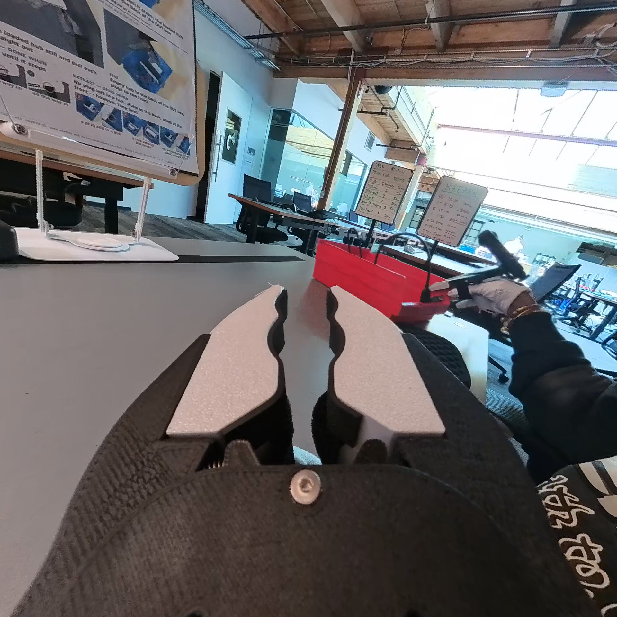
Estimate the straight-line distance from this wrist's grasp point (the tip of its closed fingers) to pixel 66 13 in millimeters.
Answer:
543

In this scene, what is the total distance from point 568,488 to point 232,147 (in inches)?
233.89

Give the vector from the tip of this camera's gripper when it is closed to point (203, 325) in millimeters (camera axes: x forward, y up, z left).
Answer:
(188, -32, 134)

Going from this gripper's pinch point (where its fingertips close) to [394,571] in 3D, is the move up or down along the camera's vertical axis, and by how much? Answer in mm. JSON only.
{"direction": "down", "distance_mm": 50}

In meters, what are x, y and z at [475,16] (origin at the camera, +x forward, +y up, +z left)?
(2.592, 2.926, -1.671)

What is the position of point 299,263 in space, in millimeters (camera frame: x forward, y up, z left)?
(817, 141, 29)

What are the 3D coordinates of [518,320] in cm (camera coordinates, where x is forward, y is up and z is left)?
(47.5, -2.2, -38.4)

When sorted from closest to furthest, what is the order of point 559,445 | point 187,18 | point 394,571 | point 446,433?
point 394,571
point 446,433
point 559,445
point 187,18

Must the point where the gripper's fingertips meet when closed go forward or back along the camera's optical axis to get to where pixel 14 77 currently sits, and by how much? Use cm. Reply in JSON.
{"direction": "forward", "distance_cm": 18.0}

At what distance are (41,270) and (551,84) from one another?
488.2cm

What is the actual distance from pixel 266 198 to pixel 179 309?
331.3 cm

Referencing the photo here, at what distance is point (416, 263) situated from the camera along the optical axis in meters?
1.80

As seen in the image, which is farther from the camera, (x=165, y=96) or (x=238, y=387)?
(x=165, y=96)

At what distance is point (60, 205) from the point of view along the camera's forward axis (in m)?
1.48

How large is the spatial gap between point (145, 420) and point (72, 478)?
14.0 cm

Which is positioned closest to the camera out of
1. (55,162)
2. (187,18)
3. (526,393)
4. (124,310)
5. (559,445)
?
(124,310)

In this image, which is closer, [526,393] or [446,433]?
[446,433]

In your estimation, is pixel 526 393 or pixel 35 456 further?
pixel 526 393

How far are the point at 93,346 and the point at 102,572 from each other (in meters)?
0.27

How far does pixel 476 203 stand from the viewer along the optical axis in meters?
1.38

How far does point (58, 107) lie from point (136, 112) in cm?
10.3

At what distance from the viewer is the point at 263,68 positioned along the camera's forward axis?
481.7 cm

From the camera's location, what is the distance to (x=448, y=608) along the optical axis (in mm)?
37

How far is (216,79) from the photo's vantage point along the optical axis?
4284 millimetres

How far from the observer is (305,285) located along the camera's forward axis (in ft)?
2.06

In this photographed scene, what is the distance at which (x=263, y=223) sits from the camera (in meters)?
3.25

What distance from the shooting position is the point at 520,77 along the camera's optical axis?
312.7 cm
